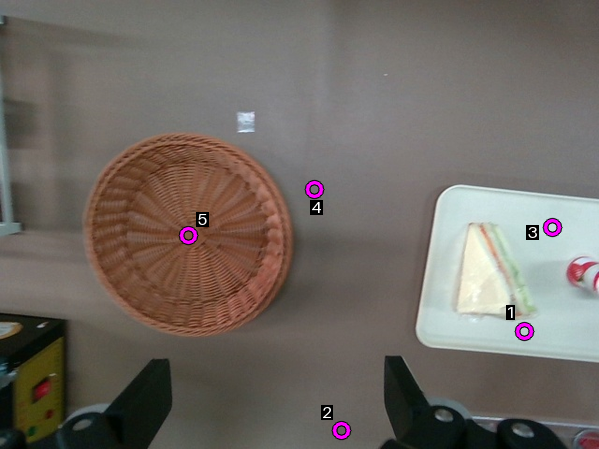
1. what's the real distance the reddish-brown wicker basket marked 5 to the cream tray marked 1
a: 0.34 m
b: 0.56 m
b: 0.56 m
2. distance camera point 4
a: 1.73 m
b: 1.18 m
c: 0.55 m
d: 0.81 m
c: 0.55 m
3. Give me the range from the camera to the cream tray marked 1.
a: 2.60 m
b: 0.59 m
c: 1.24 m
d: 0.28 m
b: 0.59 m
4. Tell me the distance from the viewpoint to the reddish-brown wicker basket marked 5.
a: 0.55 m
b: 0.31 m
a: 0.55 m
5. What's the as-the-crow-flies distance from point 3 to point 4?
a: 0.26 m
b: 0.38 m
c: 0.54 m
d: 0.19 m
b: 0.38 m
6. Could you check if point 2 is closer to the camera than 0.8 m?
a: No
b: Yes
b: Yes
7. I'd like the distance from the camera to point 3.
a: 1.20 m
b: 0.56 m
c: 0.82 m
b: 0.56 m
